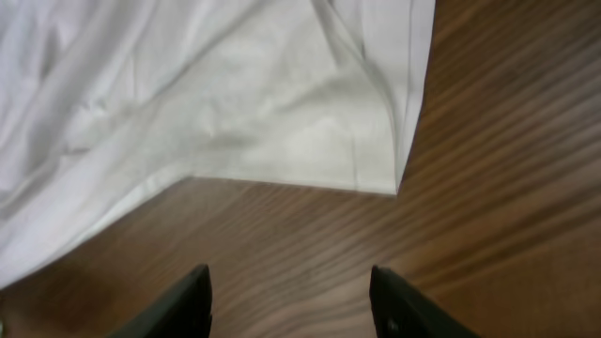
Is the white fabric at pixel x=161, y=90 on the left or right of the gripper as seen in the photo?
Left
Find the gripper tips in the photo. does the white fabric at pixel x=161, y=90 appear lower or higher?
Higher
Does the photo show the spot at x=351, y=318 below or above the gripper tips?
Below
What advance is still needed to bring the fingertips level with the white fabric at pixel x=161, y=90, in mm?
Approx. 142 mm
